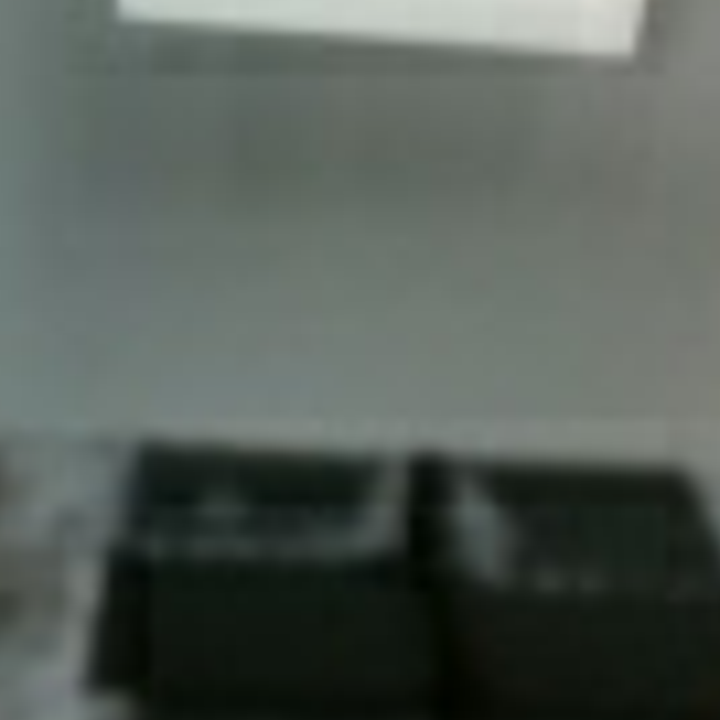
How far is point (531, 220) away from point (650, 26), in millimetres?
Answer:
24 mm
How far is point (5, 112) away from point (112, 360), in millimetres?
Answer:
31 mm
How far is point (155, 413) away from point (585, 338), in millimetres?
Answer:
51 mm
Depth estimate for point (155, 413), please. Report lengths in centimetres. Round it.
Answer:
19 cm
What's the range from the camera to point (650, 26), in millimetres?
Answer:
159 mm
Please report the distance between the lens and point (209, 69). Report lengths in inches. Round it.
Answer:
7 in
